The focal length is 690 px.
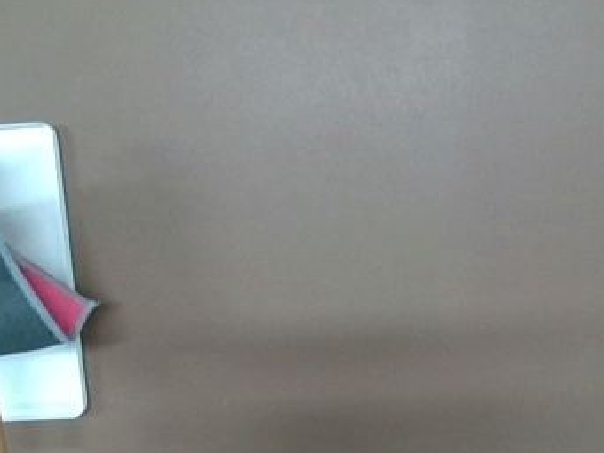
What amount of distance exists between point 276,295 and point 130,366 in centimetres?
13.6

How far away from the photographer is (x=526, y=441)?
1.786 ft

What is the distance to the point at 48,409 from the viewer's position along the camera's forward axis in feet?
1.910

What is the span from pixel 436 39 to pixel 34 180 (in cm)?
33.5

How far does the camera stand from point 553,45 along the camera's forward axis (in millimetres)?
518

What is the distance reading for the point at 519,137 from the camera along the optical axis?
0.526 meters

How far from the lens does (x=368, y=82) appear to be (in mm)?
537

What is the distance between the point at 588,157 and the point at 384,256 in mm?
177

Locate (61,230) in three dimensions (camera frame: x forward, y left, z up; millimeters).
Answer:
(569, 192, -4)

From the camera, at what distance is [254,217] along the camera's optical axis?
21.88 inches

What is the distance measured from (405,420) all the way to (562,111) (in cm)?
27.6

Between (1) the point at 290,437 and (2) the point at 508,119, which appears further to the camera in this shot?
(1) the point at 290,437

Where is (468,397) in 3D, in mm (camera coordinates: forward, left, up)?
(547, -136, -139)

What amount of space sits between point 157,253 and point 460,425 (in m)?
0.285

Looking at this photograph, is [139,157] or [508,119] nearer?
[508,119]

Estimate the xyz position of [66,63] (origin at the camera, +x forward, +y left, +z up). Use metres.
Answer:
(0.563, 0.184, 0.128)

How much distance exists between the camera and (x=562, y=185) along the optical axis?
525mm

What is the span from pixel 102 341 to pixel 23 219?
117 mm

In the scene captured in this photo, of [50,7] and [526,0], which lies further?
[50,7]

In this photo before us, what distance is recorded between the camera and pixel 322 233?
550mm

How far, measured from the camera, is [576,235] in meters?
0.527
